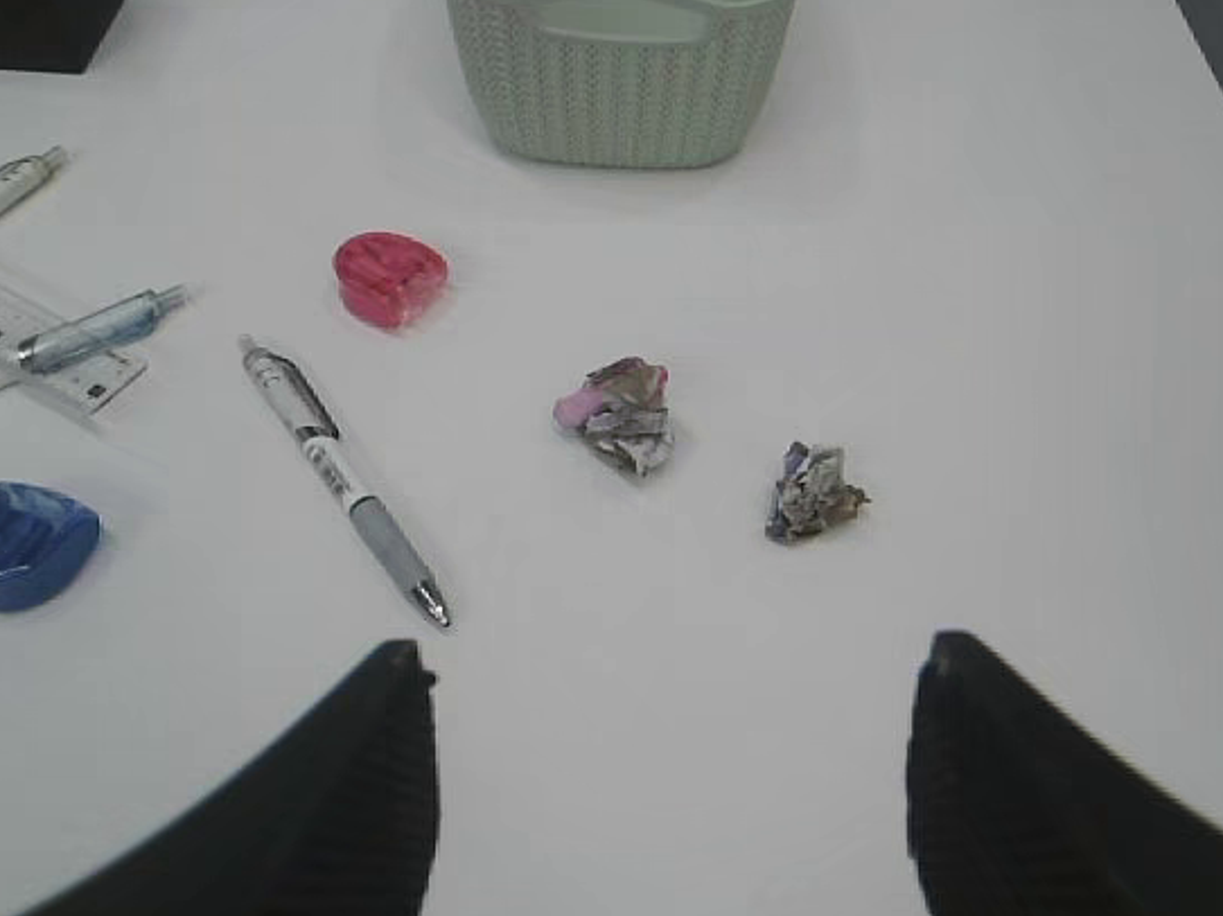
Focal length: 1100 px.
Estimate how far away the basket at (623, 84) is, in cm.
46.1
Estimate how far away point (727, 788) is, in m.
0.339
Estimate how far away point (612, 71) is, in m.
0.454
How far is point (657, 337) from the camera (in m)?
0.449
